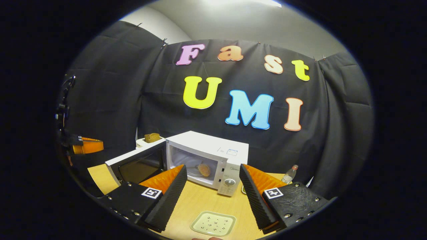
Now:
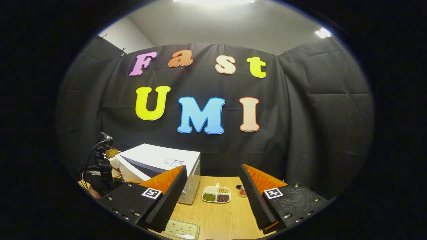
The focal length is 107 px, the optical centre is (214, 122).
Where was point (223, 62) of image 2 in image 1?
[271, 62]
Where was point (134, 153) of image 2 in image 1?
[183, 139]
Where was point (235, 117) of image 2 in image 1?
[281, 115]
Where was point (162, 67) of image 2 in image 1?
[212, 60]
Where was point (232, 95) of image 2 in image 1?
[280, 94]
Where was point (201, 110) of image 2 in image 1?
[251, 104]
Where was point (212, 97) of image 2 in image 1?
[262, 94]
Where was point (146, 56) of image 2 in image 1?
[193, 47]
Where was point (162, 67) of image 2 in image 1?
[211, 59]
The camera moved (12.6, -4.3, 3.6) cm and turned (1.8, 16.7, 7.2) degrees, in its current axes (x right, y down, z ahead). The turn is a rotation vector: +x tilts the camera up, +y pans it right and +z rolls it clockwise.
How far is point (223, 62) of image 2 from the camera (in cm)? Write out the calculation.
Match in image 1: (271, 62)
Lens distortion: too large to triangulate
Depth by eye: about 78.5 cm
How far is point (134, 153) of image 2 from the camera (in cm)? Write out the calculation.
Match in image 1: (183, 139)
Lens distortion: too large to triangulate
Depth by eye: about 41.5 cm
